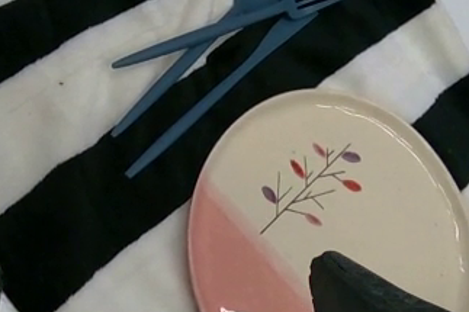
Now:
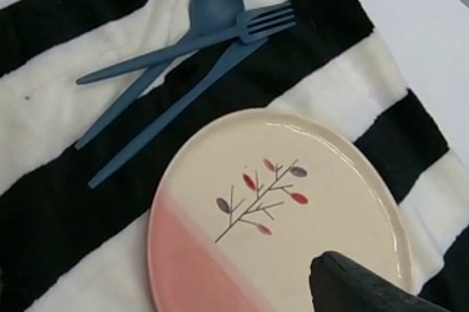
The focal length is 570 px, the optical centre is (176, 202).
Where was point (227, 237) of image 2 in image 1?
[273, 228]
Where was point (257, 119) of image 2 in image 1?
[306, 101]
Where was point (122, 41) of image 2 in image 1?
[161, 20]
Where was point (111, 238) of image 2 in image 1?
[149, 230]
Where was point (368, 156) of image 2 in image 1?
[428, 138]
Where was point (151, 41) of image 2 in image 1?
[192, 19]
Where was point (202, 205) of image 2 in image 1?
[246, 194]
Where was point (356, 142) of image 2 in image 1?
[415, 124]
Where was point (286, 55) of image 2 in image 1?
[338, 31]
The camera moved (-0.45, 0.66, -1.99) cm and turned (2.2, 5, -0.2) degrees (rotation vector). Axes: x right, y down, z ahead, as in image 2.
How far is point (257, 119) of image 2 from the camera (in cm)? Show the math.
Same point in image 1: (306, 101)
Lens distortion: small
Without the rotation = (306, 101) rotated by (-2.2, -5, 0.2) degrees = (254, 125)
Parallax in y = 125 - 119 = 6 px, too small to triangulate
Depth ≈ 40.4 cm
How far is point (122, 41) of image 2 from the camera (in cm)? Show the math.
Same point in image 1: (161, 20)
Lens distortion: small
Without the rotation = (161, 20) rotated by (-2.2, -5, 0.2) degrees = (112, 43)
Parallax in x = 112 - 122 = -10 px
Pixels from centre = 112 - 176 = -64 px
Depth = (focal length · move right - pixels from centre · move ahead) / parallax = (570 · (-0.45) - (-64) · (-1.99)) / (-10) = (-256.5 - 127.36) / (-10) = -383.86 / (-10) = 38.4 cm
